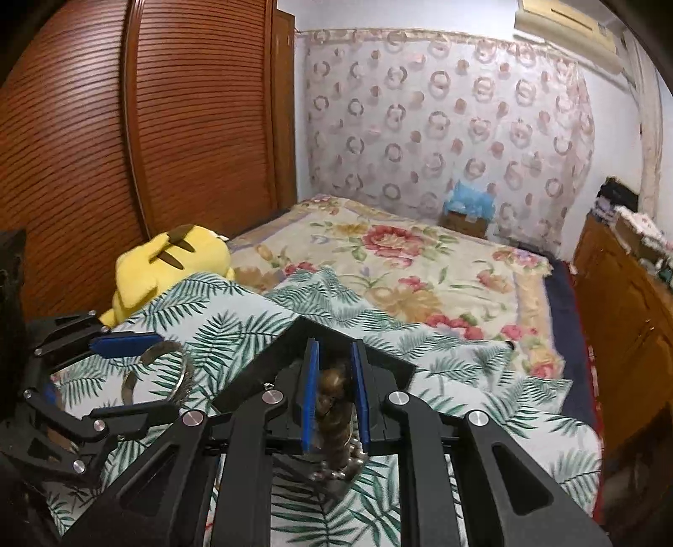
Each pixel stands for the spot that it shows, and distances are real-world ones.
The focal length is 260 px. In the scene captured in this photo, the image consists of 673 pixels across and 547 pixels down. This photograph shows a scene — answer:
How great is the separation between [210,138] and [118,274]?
66.1 centimetres

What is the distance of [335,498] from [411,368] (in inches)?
5.23

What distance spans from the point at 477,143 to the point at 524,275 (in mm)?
1126

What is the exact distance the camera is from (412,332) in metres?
0.647

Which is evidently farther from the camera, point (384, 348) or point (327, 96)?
point (327, 96)

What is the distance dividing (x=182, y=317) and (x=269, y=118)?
44.48 inches

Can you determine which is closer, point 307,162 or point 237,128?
point 237,128

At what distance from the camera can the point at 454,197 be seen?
5.602ft

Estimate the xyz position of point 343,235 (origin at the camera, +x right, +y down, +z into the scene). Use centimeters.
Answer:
(3.7, -21.4, 114.7)

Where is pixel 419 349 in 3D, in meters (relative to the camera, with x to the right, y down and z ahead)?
(0.205, 0.161, 0.597)

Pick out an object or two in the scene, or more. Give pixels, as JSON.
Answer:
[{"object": "slatted wooden wardrobe", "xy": [127, 148]}]

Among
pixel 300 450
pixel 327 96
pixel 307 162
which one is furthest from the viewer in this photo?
pixel 307 162

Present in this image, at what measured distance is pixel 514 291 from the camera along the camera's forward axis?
826mm

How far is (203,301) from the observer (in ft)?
1.202

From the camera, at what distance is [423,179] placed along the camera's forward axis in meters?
1.785

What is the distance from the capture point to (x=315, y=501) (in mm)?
159

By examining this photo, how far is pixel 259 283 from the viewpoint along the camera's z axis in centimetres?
82.4

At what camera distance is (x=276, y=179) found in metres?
1.300
